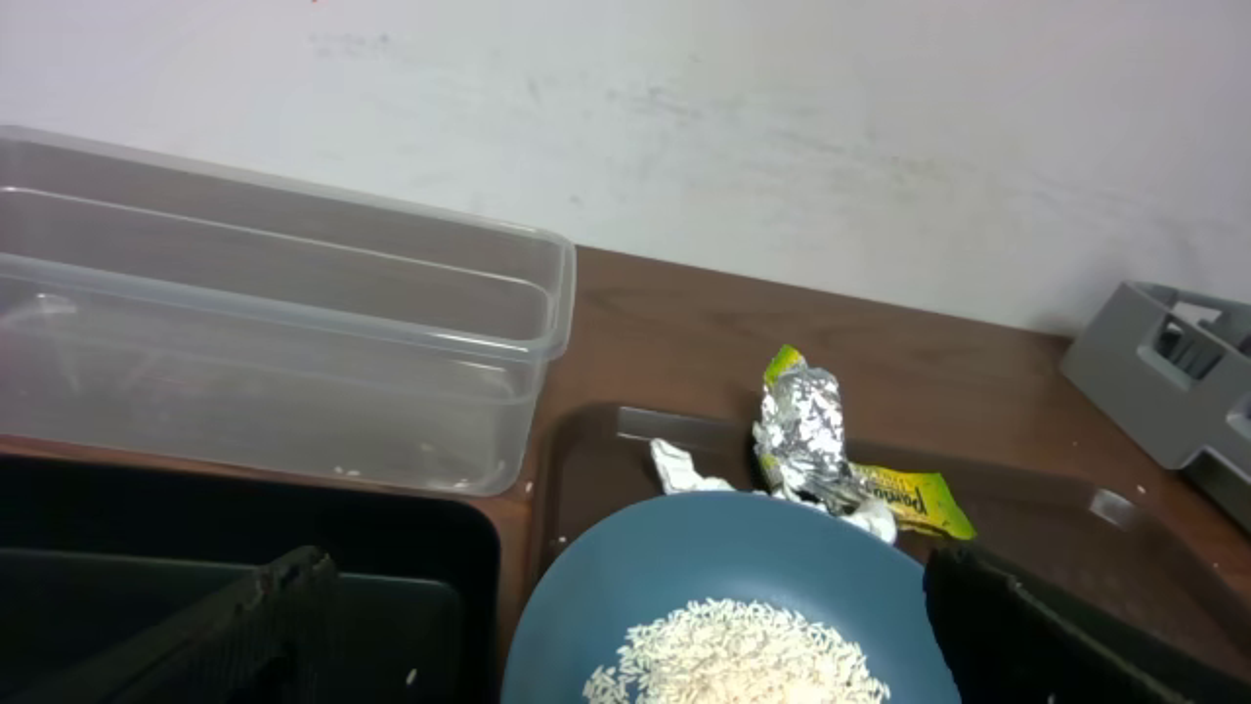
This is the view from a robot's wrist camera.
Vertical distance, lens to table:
9 inches
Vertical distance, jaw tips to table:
6 inches
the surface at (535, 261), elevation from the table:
3 inches
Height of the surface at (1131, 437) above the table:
0 inches
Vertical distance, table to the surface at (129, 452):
0 inches
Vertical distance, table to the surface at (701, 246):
1 inch
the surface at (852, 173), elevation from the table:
5 inches
